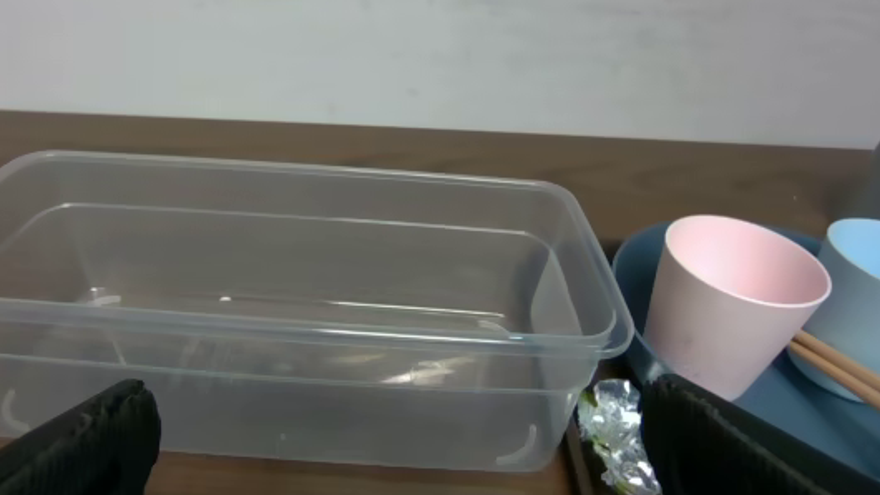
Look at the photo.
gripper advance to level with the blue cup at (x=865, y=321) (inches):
6
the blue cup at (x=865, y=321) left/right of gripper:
right
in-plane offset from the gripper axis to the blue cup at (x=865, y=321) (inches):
9 right / 4 down
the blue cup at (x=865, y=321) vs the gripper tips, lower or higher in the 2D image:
higher
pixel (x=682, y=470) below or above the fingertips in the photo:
below
